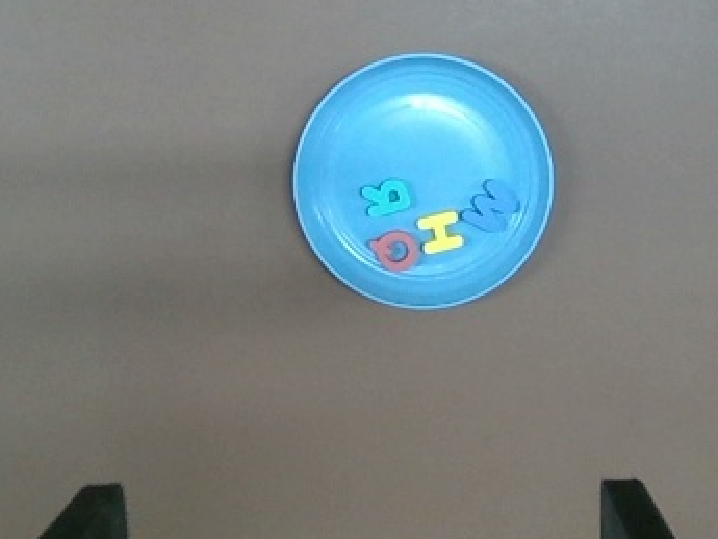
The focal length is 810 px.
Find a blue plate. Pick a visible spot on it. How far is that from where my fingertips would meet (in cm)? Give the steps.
Where the fingertips would meet: at (365, 492), depth ~ 16.4 cm
Blue plate: at (417, 123), depth ~ 62.2 cm
Ahead = object depth - fingertip depth = 62.2 - 16.4 = 45.8 cm
Right of the fingertips ~ 1.0 cm
Down from the fingertips ~ -11.8 cm
Straight-line distance = sqrt(ahead**2 + right**2 + down**2) = sqrt(45.8**2 + 1.0**2 + (-11.8)**2) = 47.3 cm
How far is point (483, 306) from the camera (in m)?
0.656
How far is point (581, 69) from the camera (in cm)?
62.0
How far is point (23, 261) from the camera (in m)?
0.652
